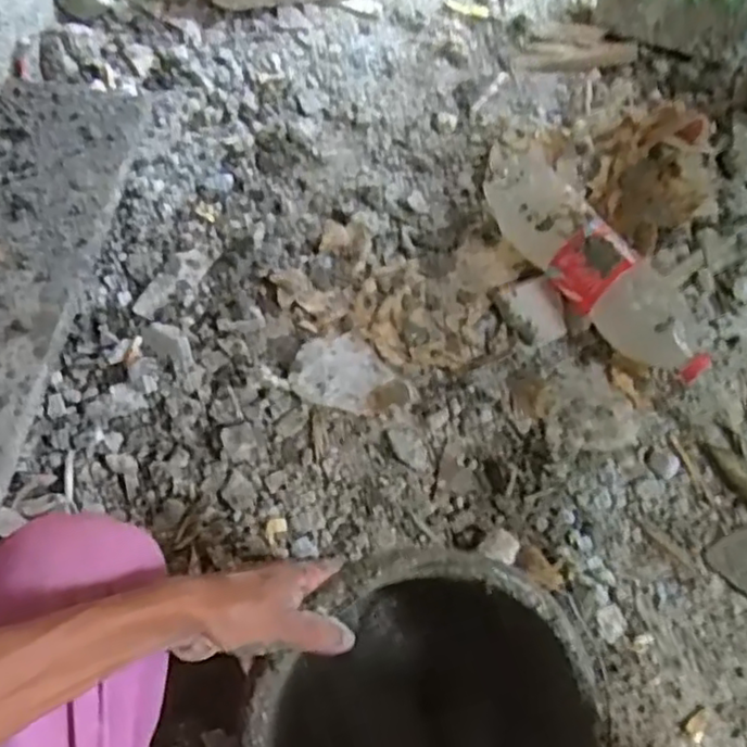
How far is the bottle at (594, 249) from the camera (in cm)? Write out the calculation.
Edges: (489, 159), (700, 375)
True span ≈ 34.0 cm
Span in the image = sqrt((700 - 489)^2 + (375 - 159)^2) = 302 px
Focal length ≈ 720 px
Depth = focal length * true span / span in the image = 720 * 34.0 / 302 = 81.1 cm
